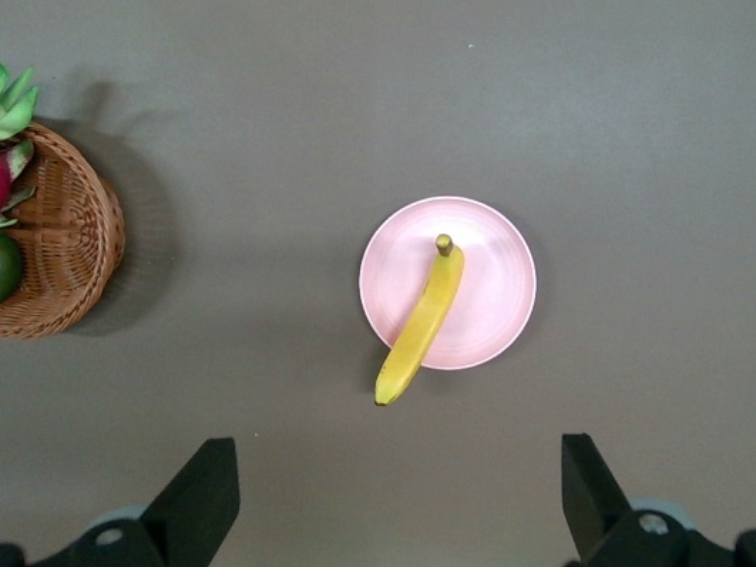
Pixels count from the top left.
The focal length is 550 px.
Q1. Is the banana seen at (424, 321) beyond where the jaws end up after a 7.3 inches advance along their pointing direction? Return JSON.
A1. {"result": true}

